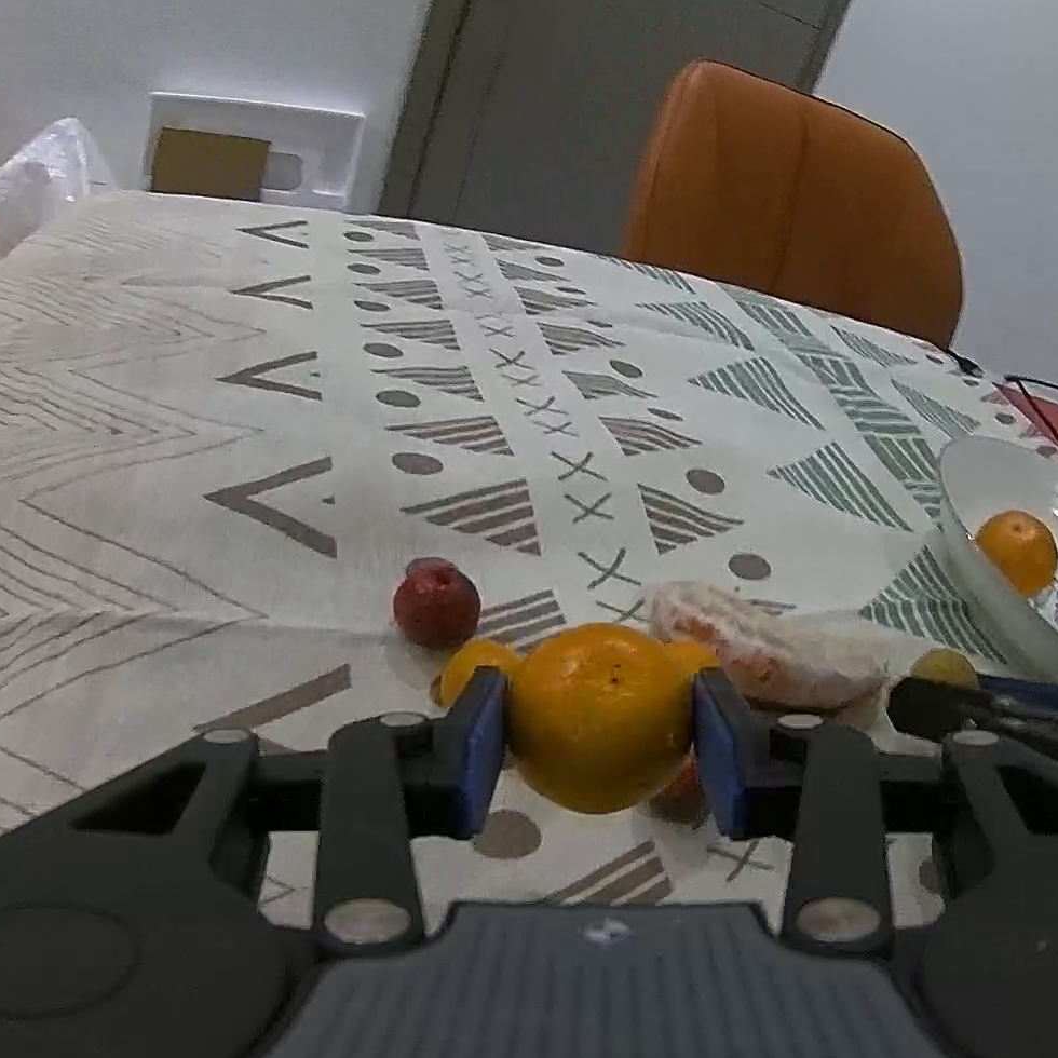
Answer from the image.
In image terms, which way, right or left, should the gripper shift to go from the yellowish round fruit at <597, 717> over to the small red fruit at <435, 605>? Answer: left
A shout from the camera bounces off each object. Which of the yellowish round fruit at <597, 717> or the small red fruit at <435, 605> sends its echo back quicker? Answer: the yellowish round fruit
